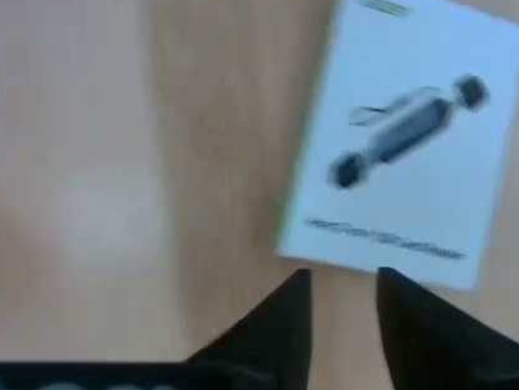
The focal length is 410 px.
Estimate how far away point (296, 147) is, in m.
0.181
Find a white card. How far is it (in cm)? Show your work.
Pixel: (411, 121)
Edges: (310, 113), (502, 159)
Size in pixels = √((502 − 310)² + (159 − 113)²) = 197 px
Real size ≈ 8.7 cm
Depth = focal length × real size / size in pixels = 410 × 8.7 / 197 = 18.1 cm
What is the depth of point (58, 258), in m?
0.169
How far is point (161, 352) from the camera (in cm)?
17.5
